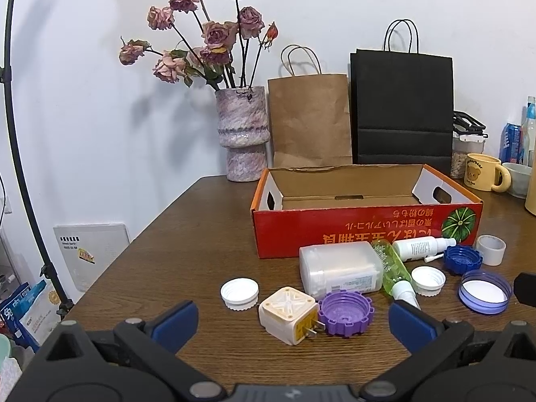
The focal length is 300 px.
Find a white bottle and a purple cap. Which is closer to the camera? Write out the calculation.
White bottle: at (429, 246), depth: about 36.9 cm
Purple cap: at (346, 313), depth: about 27.8 cm
Depths: 27.8 < 36.9
Answer: purple cap
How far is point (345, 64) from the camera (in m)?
0.716
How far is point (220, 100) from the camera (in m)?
0.670
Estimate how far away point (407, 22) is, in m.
0.642
